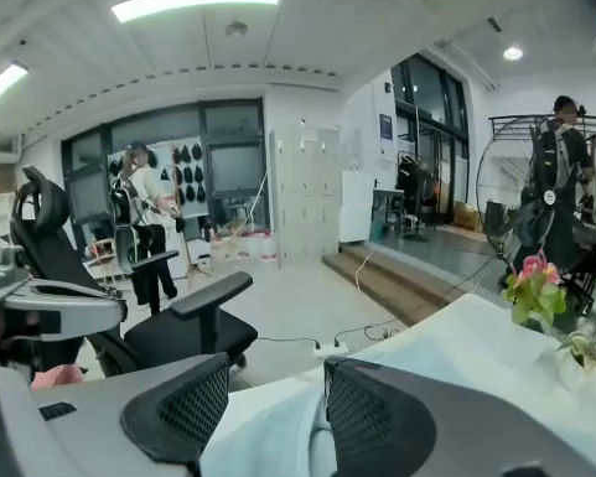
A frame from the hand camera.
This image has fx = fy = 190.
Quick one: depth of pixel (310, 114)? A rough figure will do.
approx. 269 centimeters
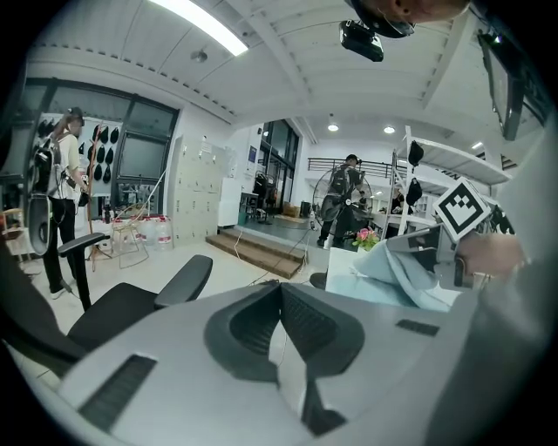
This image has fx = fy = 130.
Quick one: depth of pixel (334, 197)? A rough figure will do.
approx. 138 centimeters
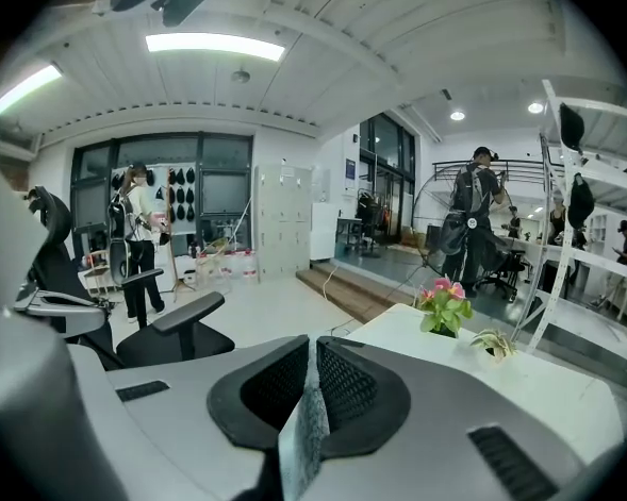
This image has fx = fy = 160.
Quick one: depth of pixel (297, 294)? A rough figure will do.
approx. 212 centimeters
